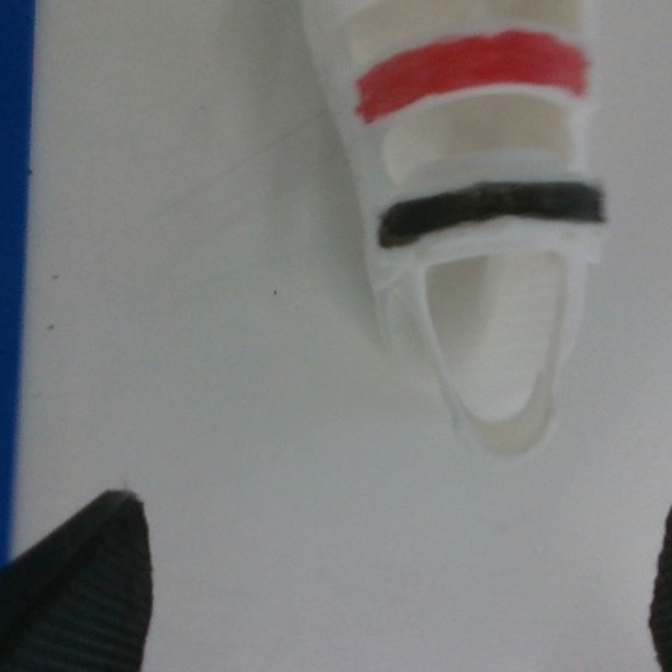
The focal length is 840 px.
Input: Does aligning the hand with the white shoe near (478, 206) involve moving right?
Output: yes
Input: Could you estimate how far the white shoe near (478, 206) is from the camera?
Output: 14.3cm
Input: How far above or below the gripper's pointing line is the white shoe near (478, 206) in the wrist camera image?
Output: 4.2cm up
